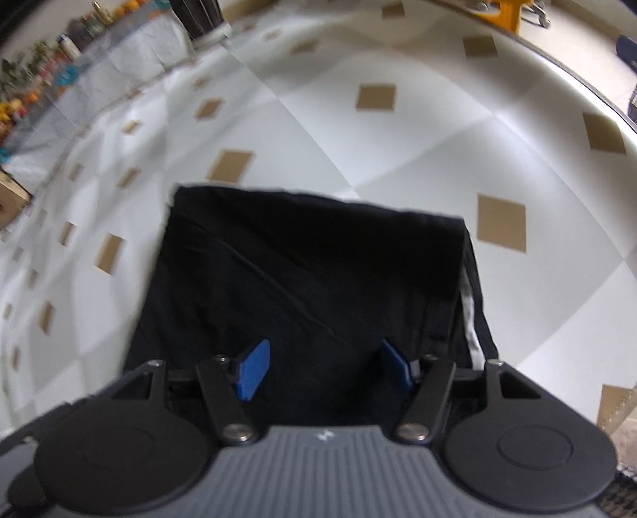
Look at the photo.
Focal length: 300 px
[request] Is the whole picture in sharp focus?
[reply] No, the picture looks somewhat soft and blurry, especially toward the background.
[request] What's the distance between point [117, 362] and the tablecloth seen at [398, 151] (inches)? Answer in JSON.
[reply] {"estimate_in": 12.8}
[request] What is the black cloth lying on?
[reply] It is lying on a pale patterned covering.
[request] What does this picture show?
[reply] A gripper with two blue-tipped fingers is held over a piece of black fabric on a white and grey surface patterned with tan diamonds and squares.
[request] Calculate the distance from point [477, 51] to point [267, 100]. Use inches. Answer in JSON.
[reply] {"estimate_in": 10.8}
